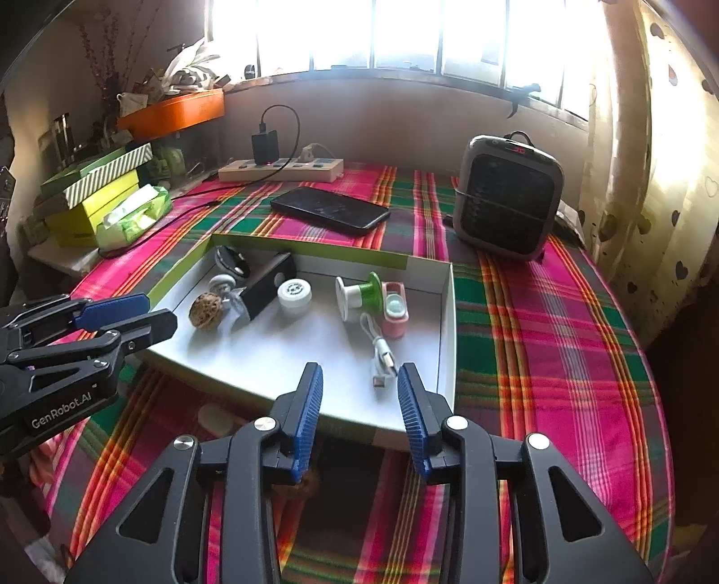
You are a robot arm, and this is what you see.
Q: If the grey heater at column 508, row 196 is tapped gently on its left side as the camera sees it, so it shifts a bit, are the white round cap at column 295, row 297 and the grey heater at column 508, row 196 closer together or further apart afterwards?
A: further apart
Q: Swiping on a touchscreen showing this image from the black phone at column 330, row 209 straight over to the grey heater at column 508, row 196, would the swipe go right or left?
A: right
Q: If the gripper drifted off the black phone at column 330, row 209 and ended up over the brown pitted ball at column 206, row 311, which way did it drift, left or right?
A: left
